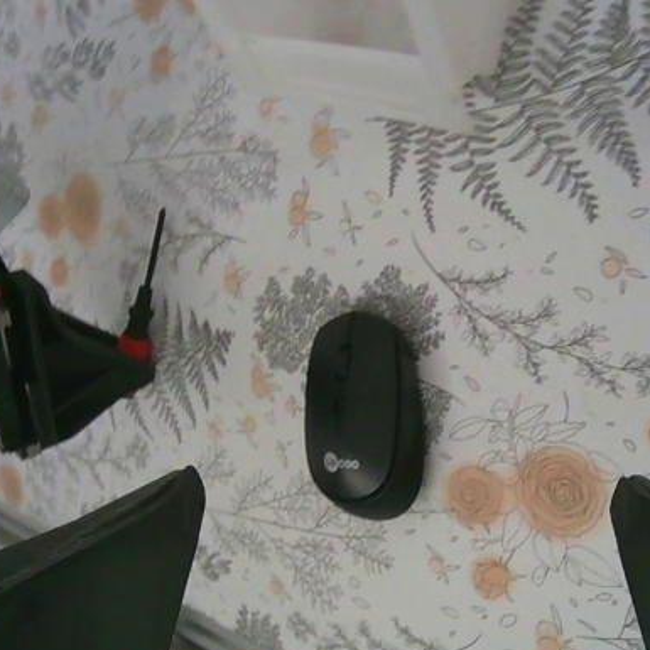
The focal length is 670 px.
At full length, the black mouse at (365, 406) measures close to 9.3 centimeters.
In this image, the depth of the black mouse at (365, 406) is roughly 29.4 centimeters.
